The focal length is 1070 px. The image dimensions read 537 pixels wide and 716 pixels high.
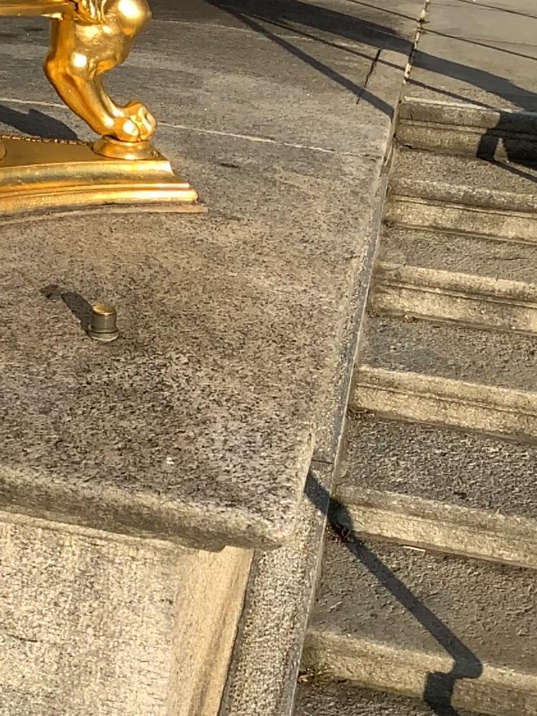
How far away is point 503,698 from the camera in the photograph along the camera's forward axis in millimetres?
2034

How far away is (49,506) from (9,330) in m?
0.30

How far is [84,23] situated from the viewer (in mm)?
1625

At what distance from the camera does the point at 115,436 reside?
104 centimetres

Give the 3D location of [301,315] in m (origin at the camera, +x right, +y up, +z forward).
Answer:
(0.04, 0.05, 1.36)

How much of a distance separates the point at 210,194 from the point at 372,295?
0.93 meters

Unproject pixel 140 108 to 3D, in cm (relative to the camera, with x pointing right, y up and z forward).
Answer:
(-28, 54, 232)

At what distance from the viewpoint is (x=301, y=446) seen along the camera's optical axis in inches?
42.7

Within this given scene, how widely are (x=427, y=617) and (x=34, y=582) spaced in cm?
109

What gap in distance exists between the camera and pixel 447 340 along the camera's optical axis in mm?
2590

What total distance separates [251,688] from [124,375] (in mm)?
892

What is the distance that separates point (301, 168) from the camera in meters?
2.06

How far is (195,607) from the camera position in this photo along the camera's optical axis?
1.27 m

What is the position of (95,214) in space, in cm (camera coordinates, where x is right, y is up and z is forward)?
(-27, 22, 165)

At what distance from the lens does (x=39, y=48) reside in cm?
271

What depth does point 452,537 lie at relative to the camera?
223cm
